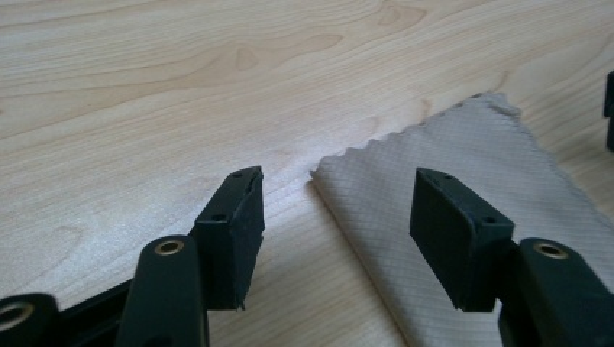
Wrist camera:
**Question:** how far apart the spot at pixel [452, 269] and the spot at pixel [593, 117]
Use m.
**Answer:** 0.180

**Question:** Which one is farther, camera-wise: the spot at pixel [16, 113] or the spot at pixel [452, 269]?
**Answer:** spot at pixel [16, 113]

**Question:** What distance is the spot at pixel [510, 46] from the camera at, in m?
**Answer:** 0.201

